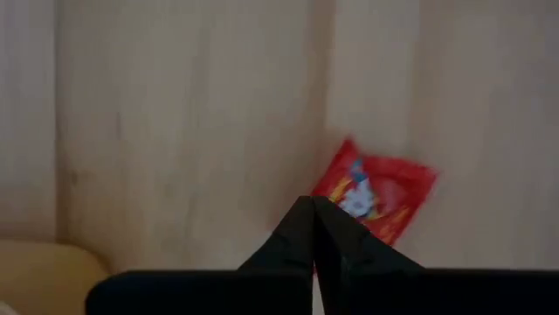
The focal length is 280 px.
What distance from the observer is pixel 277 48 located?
0.14 metres

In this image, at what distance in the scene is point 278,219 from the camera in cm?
15.4

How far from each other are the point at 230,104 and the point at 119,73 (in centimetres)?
5.7

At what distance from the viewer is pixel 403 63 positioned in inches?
5.89

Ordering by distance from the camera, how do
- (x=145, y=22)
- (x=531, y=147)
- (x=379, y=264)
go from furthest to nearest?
(x=531, y=147)
(x=145, y=22)
(x=379, y=264)

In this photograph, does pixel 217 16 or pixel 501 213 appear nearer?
pixel 217 16

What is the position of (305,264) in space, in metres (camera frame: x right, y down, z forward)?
(0.005, 0.022, 0.059)

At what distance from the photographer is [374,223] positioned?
0.14 metres

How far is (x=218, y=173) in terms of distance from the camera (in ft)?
0.49

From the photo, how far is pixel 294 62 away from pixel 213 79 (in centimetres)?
4.2

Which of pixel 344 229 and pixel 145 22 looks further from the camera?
pixel 145 22

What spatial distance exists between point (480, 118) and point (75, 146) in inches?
8.53

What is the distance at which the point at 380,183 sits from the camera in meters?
0.15

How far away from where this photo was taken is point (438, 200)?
0.16 meters

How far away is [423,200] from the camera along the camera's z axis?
152mm

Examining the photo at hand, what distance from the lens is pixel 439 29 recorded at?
149 mm

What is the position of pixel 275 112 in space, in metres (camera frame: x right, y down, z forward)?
(-0.003, -0.025, 0.148)

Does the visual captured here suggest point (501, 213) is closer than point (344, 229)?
No

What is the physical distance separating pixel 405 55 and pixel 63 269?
0.637 ft

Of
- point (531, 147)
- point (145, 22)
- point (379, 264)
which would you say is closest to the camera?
point (379, 264)

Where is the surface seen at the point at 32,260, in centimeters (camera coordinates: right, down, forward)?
(-10.6, 4.2, 11.9)

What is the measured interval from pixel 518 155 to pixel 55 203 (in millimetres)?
254

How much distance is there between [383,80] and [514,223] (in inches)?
4.56
